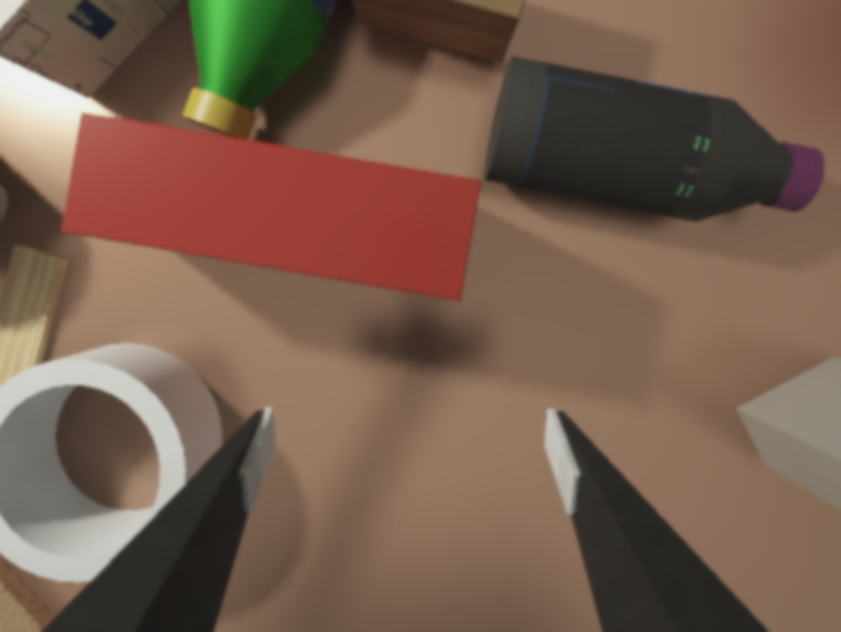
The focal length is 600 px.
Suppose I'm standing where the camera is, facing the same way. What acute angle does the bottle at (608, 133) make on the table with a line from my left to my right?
roughly 11°
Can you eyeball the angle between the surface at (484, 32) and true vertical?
roughly 0°
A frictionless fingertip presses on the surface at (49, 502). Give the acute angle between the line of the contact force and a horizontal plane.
roughly 0°
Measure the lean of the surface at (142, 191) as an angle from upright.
roughly 90°
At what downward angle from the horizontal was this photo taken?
roughly 84°
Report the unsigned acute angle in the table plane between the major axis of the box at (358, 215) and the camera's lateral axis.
roughly 10°
